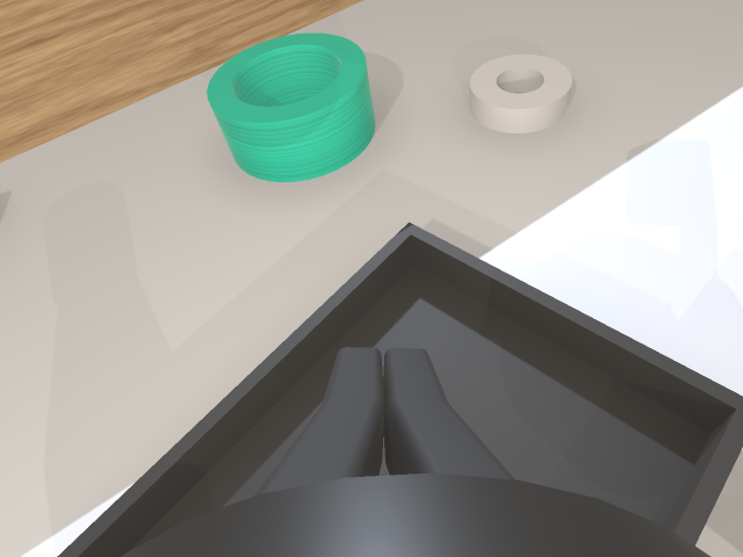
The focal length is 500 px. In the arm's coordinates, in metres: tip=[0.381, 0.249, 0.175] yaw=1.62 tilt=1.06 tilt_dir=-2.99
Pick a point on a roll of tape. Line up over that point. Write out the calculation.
Roll of tape: at (303, 125)
Going straight down, the gripper lands at: (416, 509)
Gap right in the image: about -0.056 m
Gap up in the image: about 0.215 m
Image right, in the arm's axes = (cos(yaw), sin(yaw)) = (cos(1.62), sin(1.62)) = (-0.049, 0.999)
Image up, in the arm's axes = (-sin(yaw), cos(yaw)) = (-0.999, -0.049)
Move = gap right * image right + gap up * image up = -0.056 * (-0.049, 0.999) + 0.215 * (-0.999, -0.049) = (-0.212, -0.066) m
Goal = tip + move = (0.381, 0.249) + (-0.212, -0.066) = (0.169, 0.183) m
Distance to move = sqrt((-0.212)^2 + (-0.066)^2) = 0.222 m
Lined up before the move (within 0.02 m)? 0.222 >= 0.02, so no
